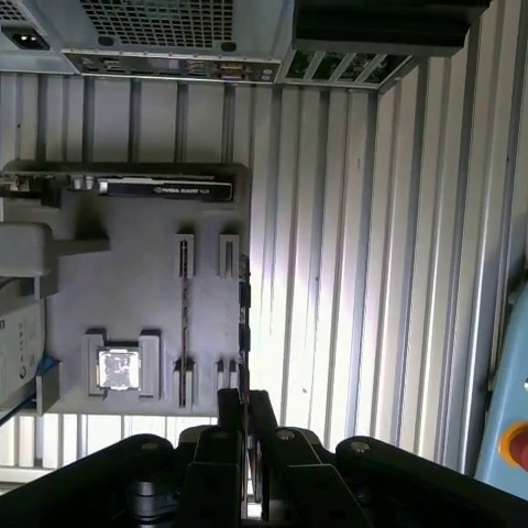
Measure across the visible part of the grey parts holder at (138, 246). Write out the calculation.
Physical span ~ 21.3 cm
Edge pixels: (93, 412), (98, 164)
Span in pixels = sqrt((98 - 93)**2 + (412 - 164)**2) = 248 px
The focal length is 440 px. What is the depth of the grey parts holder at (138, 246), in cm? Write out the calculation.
Distance from the camera = focal length * physical span / span in pixels = 440 * 21.3 / 248 = 37.8 cm
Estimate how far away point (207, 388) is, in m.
0.374
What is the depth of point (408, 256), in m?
0.370
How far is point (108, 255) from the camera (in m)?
0.364
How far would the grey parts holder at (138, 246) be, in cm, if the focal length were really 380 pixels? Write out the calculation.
Distance from the camera = focal length * physical span / span in pixels = 380 * 21.3 / 248 = 32.6 cm
